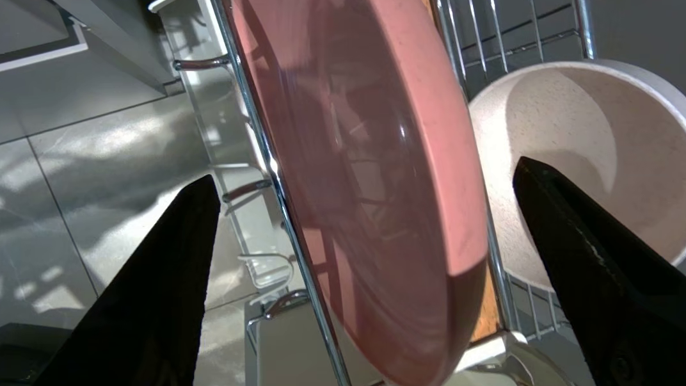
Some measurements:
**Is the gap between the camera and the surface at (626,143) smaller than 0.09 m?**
no

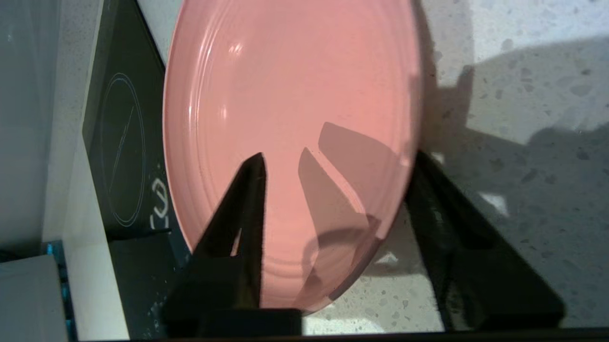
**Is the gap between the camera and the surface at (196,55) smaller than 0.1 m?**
no

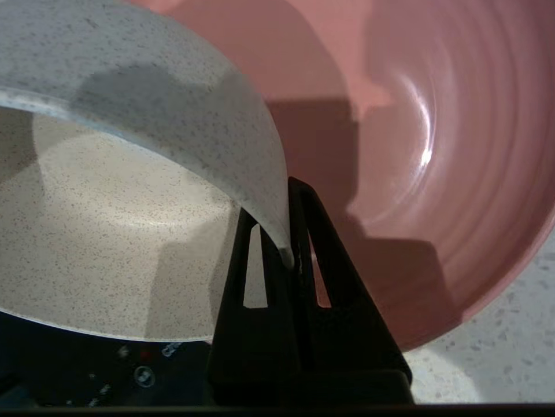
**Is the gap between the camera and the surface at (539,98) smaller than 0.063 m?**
no

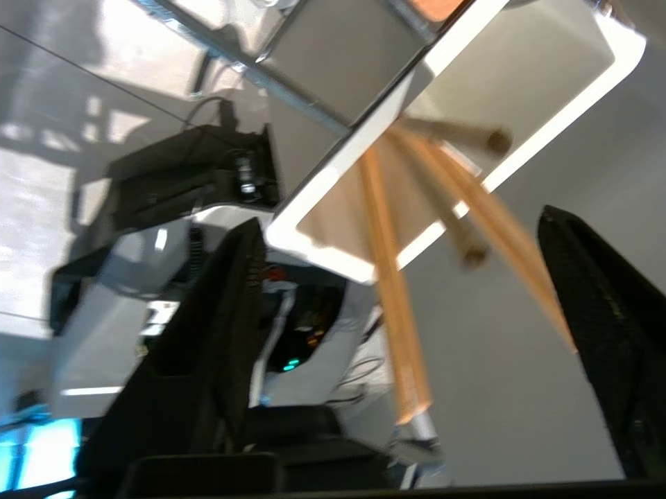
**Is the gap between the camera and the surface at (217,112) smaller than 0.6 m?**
no

